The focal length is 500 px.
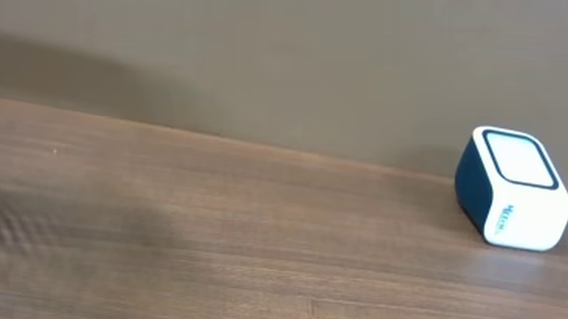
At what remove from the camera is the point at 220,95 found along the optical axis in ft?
2.013

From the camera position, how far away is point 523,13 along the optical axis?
58.4cm

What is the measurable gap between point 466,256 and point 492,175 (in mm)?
91

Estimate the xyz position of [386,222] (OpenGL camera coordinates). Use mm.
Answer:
(106, -66, -522)

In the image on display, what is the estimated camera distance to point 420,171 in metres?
0.661

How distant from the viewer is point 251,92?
0.614 m

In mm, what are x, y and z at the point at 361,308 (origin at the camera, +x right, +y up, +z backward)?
(60, -117, -387)

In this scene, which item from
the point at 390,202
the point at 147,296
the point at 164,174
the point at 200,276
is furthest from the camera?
the point at 390,202

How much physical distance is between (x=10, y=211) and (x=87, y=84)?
234 millimetres

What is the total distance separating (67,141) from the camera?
53.9 cm

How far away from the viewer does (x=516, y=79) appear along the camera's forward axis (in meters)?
0.617

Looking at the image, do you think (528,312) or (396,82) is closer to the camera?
(528,312)

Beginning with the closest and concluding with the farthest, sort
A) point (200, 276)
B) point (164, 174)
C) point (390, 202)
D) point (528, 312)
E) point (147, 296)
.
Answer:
point (147, 296) → point (200, 276) → point (528, 312) → point (164, 174) → point (390, 202)

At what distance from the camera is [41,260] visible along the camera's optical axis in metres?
0.363

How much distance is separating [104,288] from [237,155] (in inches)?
10.63

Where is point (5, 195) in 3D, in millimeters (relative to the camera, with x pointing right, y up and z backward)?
(-242, -31, -426)

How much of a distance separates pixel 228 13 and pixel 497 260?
38.8 centimetres

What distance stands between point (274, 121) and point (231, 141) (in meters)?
0.059

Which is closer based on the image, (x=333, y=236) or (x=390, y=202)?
(x=333, y=236)

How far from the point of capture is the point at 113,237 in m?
0.405

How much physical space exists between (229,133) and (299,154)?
0.299 feet

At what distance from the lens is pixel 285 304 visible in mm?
375
